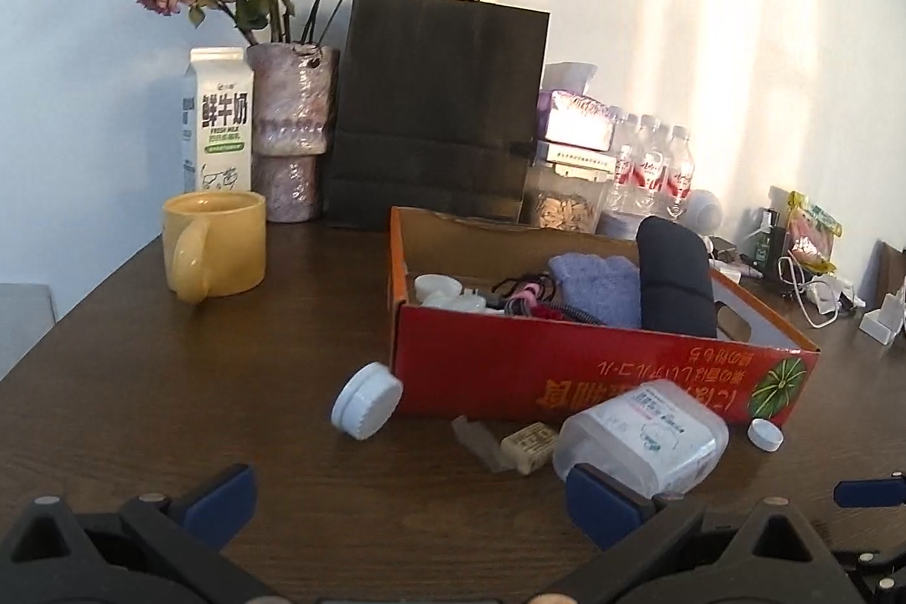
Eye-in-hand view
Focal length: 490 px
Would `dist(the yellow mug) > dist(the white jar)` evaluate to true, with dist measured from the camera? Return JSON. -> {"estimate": "yes"}
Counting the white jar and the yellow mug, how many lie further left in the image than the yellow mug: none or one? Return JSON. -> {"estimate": "none"}
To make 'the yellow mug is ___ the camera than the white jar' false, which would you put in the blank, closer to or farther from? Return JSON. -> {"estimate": "closer to"}
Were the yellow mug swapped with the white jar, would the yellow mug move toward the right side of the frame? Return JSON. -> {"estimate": "yes"}
